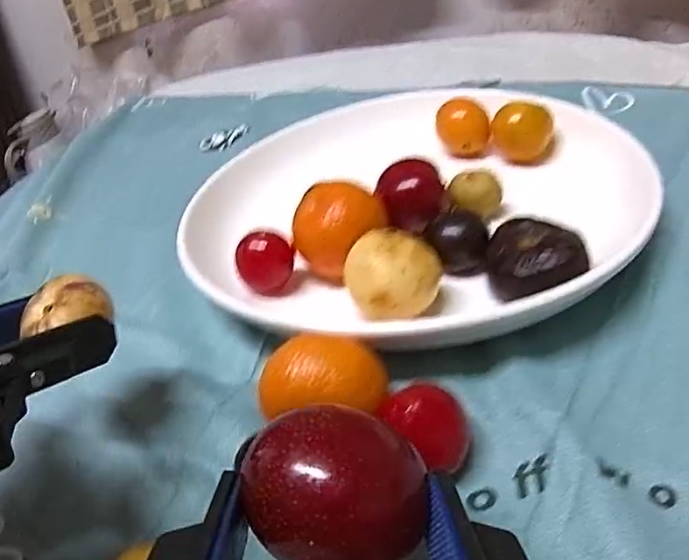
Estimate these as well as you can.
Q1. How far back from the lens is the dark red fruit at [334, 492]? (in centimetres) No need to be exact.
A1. 10 centimetres

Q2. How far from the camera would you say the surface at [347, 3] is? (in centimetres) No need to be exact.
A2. 106 centimetres

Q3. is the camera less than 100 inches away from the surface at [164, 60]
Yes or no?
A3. yes

